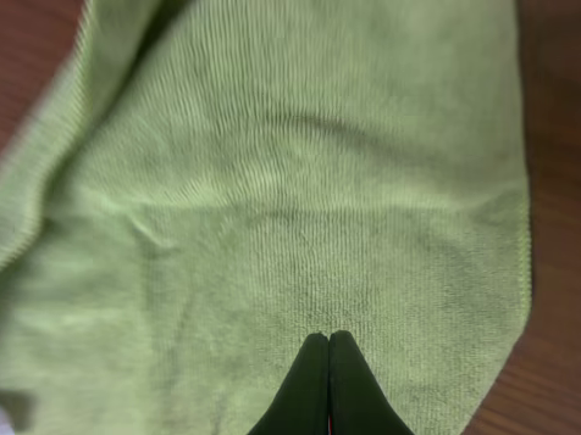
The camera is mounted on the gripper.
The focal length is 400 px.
Compute the depth of the spot at pixel 498,338 in camera coordinates. (Unit: mm) 166
Which one's nearer, the spot at pixel 380,123 or the spot at pixel 104,173? spot at pixel 380,123
From the spot at pixel 104,173, how far is the spot at pixel 320,56, in mm? 114
Tell me the distance from the camera to the spot at pixel 127,104. (Unit: mm) 188
What's the z-distance of the spot at pixel 411,290 from the camera, in mm? 171
What's the camera depth reading for the spot at pixel 320,56, in mm? 169
Let me know the depth of the spot at pixel 173,419. (Unit: mm) 202
